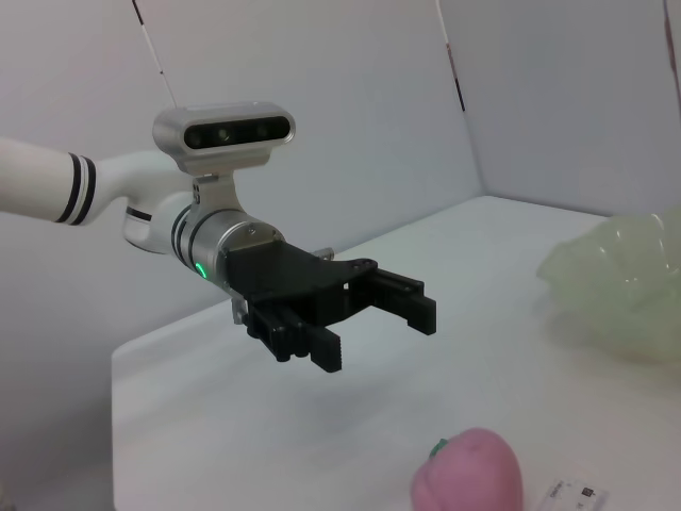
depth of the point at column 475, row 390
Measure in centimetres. 51.1 centimetres
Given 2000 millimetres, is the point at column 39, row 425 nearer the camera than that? yes
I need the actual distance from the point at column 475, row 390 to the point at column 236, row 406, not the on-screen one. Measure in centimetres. 22.9 centimetres
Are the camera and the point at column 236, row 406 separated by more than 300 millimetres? yes
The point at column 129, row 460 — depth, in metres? 0.574 metres
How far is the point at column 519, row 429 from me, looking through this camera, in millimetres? 450 millimetres
